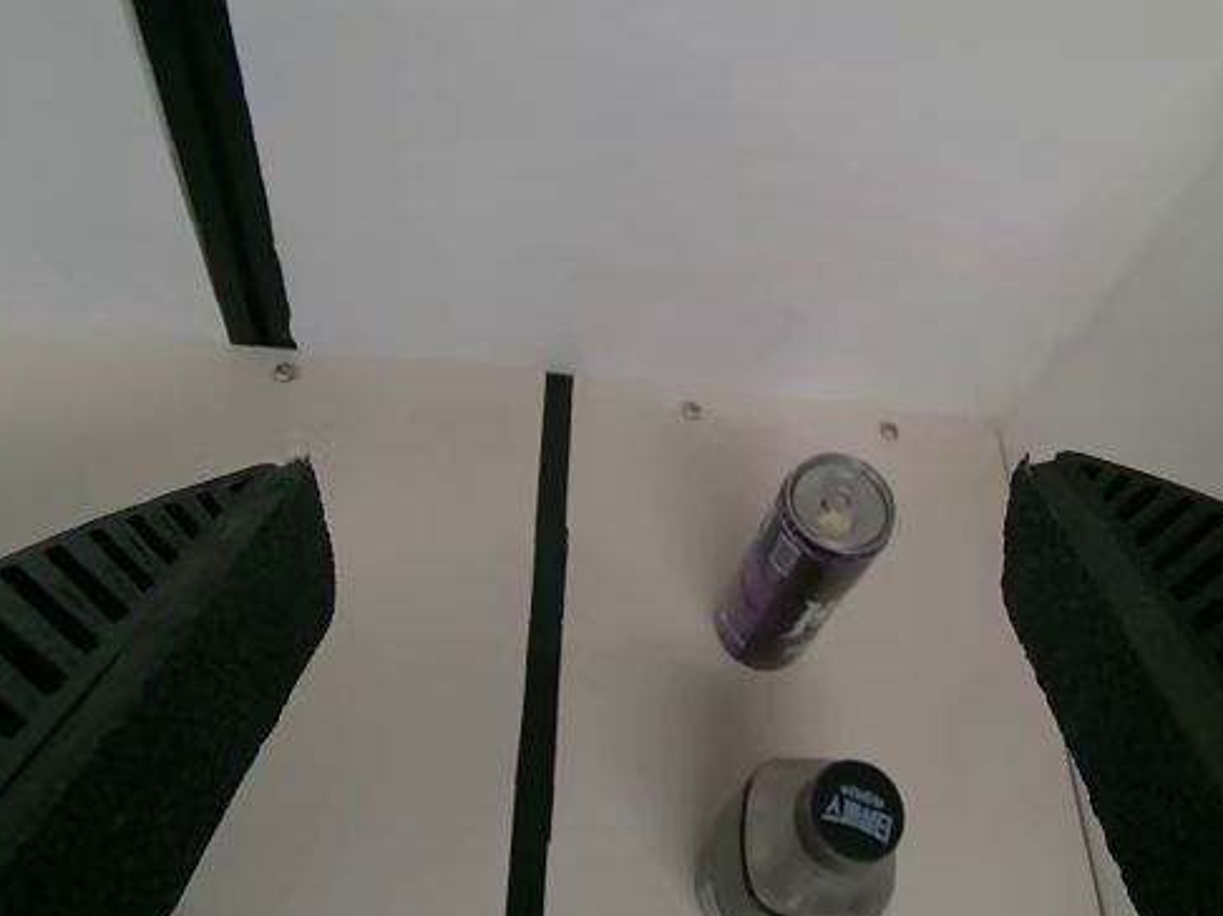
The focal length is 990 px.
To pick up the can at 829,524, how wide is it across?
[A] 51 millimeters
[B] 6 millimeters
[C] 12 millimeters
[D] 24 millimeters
[A]
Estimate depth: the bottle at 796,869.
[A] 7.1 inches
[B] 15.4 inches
[B]
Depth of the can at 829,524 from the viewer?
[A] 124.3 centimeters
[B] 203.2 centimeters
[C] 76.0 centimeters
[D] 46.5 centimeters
[D]
